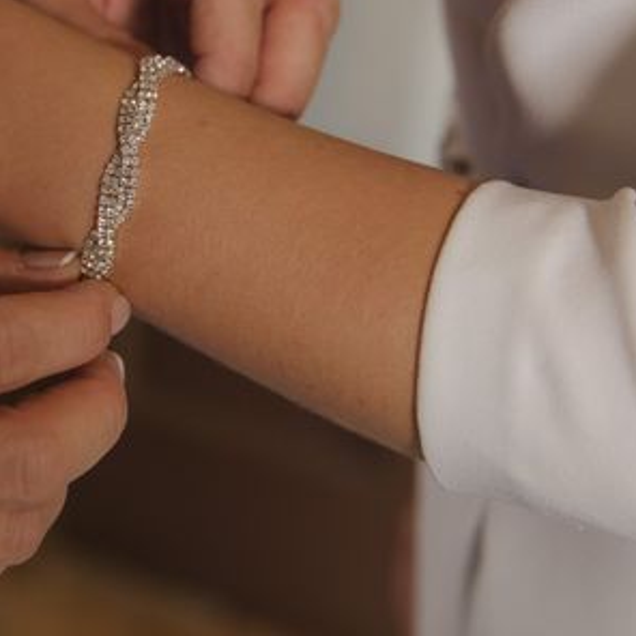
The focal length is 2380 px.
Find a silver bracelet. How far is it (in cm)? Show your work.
Position in the image: (125, 164)
Edges: (91, 278), (157, 56)
Apparent span = √((157 - 91)² + (278 - 56)²) = 232 px
Physical span ≈ 5.6 cm
Distance = focal length × physical span / apparent span = 2380 × 5.6 / 232 = 57.4 cm
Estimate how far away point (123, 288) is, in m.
0.581
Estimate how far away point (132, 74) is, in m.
0.590
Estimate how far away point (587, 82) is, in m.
0.592
